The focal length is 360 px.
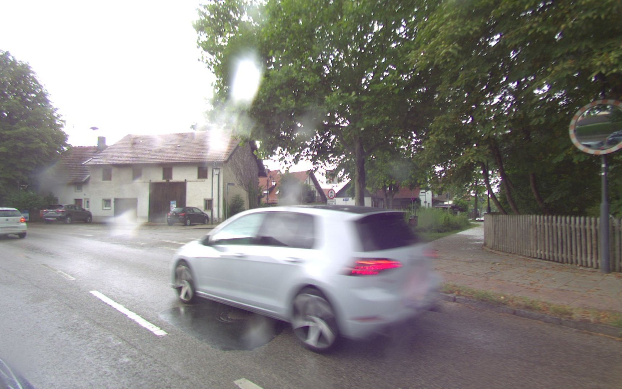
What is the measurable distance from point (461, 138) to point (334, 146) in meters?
7.86

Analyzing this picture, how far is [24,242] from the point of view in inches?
613

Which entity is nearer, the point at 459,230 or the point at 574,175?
the point at 459,230

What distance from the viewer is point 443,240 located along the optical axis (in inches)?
116

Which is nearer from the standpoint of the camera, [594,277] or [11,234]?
[594,277]

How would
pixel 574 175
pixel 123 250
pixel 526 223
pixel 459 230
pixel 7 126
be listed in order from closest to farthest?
1. pixel 459 230
2. pixel 526 223
3. pixel 574 175
4. pixel 123 250
5. pixel 7 126

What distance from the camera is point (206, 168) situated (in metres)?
31.5

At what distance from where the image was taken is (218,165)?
31260mm

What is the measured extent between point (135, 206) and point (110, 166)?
4.43 meters

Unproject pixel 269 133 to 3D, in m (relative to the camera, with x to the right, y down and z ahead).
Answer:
(-1.84, -2.59, 15.92)

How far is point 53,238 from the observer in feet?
56.0

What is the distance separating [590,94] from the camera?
682 cm

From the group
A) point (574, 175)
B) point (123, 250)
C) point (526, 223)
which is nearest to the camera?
point (526, 223)

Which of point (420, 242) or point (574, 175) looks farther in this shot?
point (574, 175)

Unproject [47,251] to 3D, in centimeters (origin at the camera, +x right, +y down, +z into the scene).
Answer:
(-907, 192, 1215)

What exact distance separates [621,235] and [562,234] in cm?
124

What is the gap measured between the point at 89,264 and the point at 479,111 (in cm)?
1038

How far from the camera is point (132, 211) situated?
3246 cm

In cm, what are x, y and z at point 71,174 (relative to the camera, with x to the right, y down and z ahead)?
(-2330, -186, 3451)

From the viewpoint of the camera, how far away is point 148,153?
33.9 m

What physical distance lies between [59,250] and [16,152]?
73.1 feet

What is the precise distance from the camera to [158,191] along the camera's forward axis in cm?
3203

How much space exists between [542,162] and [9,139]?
35.9 meters
